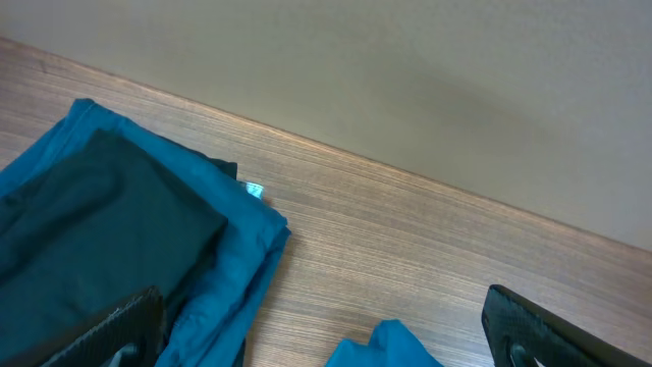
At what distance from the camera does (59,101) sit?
0.444 metres

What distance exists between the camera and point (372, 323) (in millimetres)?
419

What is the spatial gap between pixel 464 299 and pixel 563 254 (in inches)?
8.04

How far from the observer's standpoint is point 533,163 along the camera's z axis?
1.385 ft

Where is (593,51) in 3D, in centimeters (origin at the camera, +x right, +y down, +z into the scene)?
(22.1, -11.0, 27.1)

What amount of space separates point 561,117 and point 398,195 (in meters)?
0.227

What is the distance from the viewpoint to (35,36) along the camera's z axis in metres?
0.443

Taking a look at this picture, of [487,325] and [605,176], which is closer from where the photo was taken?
[487,325]

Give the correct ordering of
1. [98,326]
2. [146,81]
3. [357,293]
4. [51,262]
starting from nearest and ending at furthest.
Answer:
[98,326] → [51,262] → [357,293] → [146,81]

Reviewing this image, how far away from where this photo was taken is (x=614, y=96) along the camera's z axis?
0.303 m

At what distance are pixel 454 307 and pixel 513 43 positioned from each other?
1.101 ft

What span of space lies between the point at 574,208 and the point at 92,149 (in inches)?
24.67

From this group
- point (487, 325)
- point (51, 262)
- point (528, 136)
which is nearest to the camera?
point (487, 325)

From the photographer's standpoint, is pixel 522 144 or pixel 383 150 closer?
pixel 522 144

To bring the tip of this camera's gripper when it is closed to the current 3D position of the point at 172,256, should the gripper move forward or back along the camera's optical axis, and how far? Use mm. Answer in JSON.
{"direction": "forward", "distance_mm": 194}

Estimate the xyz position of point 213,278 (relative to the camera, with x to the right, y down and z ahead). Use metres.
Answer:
(-0.113, 0.094, 0.327)

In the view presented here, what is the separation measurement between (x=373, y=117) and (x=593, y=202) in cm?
34.3

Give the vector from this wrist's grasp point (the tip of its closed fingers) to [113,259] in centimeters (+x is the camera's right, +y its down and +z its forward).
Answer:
(-18.4, 3.1, 18.9)

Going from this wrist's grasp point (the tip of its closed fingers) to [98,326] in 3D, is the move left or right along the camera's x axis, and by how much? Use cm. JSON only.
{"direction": "left", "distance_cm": 4.7}

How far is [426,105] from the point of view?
378mm

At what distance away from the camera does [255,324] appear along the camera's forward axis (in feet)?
1.281

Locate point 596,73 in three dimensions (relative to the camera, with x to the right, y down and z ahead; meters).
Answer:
(0.237, -0.097, 0.288)

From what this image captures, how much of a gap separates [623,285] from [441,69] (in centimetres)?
49.5

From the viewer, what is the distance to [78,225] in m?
0.290

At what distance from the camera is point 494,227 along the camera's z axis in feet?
1.686

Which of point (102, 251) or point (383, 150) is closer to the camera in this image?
point (102, 251)

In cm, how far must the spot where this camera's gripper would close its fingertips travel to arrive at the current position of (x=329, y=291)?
34.5
